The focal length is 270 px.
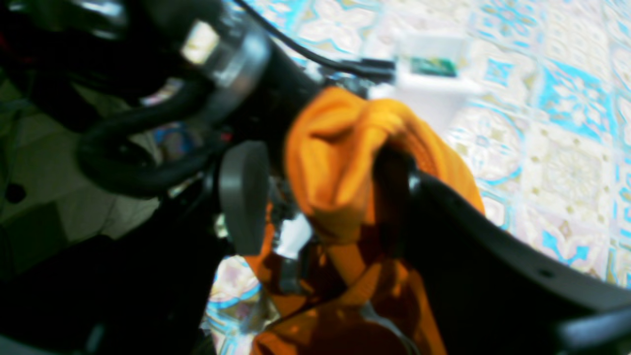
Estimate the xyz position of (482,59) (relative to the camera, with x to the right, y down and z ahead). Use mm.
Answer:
(176, -125, 283)

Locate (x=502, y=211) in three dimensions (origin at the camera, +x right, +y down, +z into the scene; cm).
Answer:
(16.3, 2.9, 23.4)

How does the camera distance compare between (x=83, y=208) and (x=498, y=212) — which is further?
(x=83, y=208)

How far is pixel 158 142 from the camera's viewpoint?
0.23m

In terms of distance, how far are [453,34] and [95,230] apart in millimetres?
1148

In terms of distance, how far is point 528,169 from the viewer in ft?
0.81

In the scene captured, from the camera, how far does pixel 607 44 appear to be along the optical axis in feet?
0.98

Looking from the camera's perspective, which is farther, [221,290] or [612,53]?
[612,53]

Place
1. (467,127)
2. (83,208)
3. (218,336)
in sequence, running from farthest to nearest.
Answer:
1. (83,208)
2. (467,127)
3. (218,336)

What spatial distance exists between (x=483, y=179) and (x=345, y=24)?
208 millimetres

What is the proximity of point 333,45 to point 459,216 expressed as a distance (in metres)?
0.26

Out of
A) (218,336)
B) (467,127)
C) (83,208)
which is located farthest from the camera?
(83,208)

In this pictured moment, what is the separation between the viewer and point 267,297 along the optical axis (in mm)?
206

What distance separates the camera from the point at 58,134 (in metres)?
1.01

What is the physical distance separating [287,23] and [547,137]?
0.28m

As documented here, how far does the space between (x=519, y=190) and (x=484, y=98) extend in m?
0.10

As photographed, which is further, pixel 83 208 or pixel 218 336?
pixel 83 208

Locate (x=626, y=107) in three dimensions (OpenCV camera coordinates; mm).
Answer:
(323, -73, 274)

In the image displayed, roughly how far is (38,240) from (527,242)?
132.1 centimetres

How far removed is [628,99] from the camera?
277 mm

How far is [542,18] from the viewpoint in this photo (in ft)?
1.00

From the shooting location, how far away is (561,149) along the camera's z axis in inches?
10.05

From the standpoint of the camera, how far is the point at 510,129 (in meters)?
0.26
